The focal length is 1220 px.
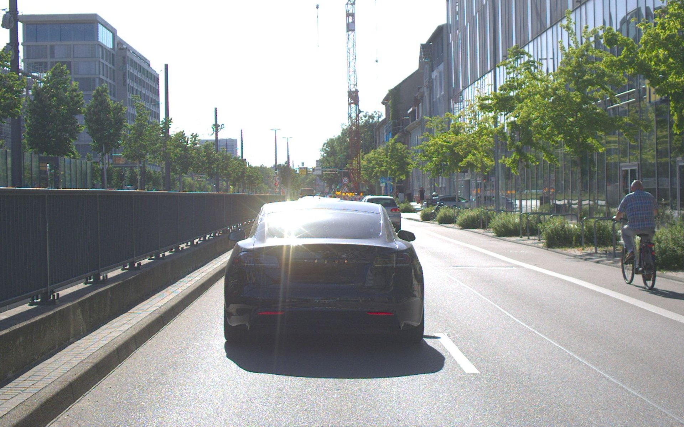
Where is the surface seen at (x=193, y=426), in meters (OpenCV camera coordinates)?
(-0.94, 1.39, 7.83)

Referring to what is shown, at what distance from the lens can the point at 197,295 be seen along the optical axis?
16.2 m

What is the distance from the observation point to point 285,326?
35.6 ft

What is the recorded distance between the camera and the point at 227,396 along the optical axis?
8.91 metres

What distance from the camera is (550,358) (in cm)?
1121

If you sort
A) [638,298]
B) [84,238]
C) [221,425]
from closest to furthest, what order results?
1. [221,425]
2. [84,238]
3. [638,298]

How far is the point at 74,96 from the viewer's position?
144 ft

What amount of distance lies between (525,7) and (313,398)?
60.1 meters

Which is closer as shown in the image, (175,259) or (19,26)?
(175,259)

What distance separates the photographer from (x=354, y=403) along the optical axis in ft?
28.6

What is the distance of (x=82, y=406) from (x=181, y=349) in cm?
316

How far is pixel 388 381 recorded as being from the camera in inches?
382

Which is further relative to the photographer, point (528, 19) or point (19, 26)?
point (528, 19)

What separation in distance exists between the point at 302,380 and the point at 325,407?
1.38m

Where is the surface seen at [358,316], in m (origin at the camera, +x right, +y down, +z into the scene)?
(0.17, 0.95, 10.95)

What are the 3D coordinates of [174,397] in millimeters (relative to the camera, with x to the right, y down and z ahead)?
(-1191, 1349, 8765)

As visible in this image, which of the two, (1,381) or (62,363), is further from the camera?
(62,363)

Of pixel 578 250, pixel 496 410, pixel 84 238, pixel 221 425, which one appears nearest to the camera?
pixel 221 425

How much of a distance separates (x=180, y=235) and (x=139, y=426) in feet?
39.0

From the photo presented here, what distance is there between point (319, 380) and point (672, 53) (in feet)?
55.7

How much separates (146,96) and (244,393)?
56.4 metres

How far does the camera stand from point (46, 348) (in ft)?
31.4

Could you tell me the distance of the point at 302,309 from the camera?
35.6 ft
